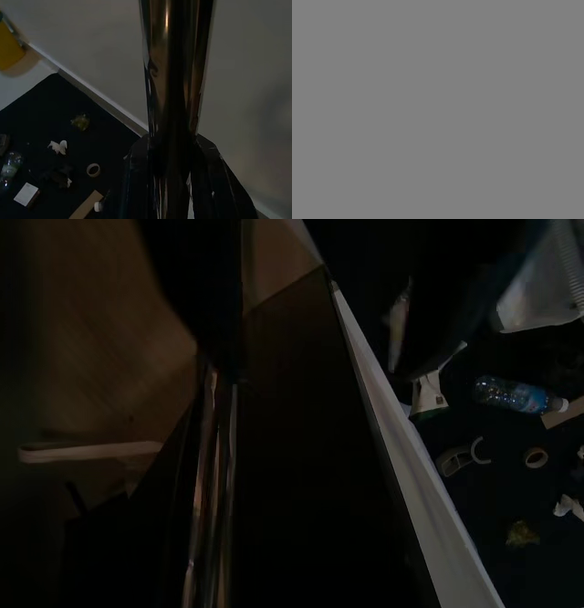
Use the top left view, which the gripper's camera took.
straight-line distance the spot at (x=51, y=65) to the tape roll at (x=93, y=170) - 59cm.
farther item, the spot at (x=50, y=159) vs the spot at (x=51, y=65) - The spot at (x=51, y=65).
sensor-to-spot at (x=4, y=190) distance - 87cm.
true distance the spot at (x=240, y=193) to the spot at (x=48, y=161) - 94cm.
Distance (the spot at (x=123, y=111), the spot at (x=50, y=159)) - 31cm.
